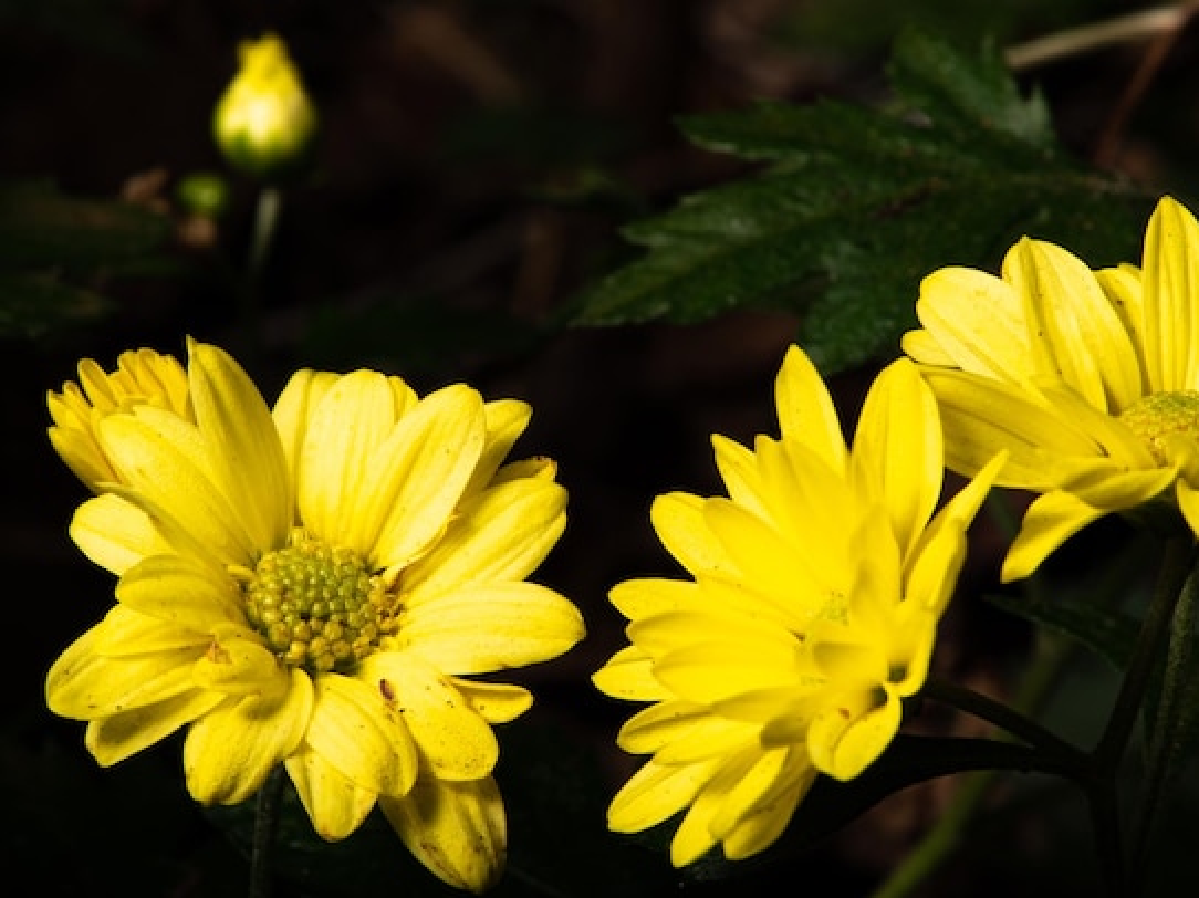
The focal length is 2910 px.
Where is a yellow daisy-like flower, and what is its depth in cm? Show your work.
Pixel: (321, 600)
Edge pixels: (91, 432), (507, 719)
Size in the image = √((507 − 91)² + (719 − 432)²) = 505 px
Actual size ≈ 4.6 cm
Depth = focal length × actual size ÷ size in the image = 2910 × 4.6 ÷ 505 = 26.5 cm
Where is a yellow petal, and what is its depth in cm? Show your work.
Pixel: (242, 445)
Edge pixels: (202, 343), (277, 547)
Size in the image = √((277 − 202)² + (547 − 343)²) = 217 px
Actual size ≈ 2.0 cm
Depth = focal length × actual size ÷ size in the image = 2910 × 2.0 ÷ 217 = 26.8 cm
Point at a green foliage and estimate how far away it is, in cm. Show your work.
Pixel: (866, 204)
Edge pixels: (578, 301), (1060, 151)
Size in the image = √((1060 − 578)² + (301 − 151)²) = 505 px
Actual size ≈ 5.9 cm
Depth = focal length × actual size ÷ size in the image = 2910 × 5.9 ÷ 505 = 34.0 cm
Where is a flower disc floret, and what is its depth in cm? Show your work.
Pixel: (319, 604)
Edge pixels: (251, 578), (392, 635)
Size in the image = √((392 − 251)² + (635 − 578)²) = 152 px
Actual size ≈ 1.4 cm
Depth = focal length × actual size ÷ size in the image = 2910 × 1.4 ÷ 152 = 26.8 cm
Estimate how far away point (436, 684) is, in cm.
25.8
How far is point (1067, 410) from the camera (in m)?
0.249
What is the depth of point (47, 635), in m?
0.450
